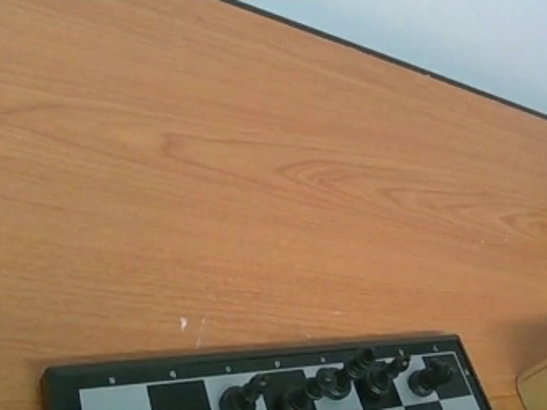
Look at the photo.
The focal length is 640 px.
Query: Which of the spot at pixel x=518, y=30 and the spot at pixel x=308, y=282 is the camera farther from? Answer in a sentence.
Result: Between the spot at pixel x=518, y=30 and the spot at pixel x=308, y=282, the more distant from the lens is the spot at pixel x=518, y=30.
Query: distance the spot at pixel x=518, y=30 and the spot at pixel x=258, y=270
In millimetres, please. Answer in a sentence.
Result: Measured in 3D, the distance from the spot at pixel x=518, y=30 to the spot at pixel x=258, y=270 is 484 mm.
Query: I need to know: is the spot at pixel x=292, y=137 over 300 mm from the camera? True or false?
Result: true
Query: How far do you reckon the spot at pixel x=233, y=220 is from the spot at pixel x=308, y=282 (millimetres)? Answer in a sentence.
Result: Between the spot at pixel x=233, y=220 and the spot at pixel x=308, y=282, the distance is 66 mm.
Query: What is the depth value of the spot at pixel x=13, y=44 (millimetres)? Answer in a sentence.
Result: Measured from the camera, the spot at pixel x=13, y=44 is 447 mm away.
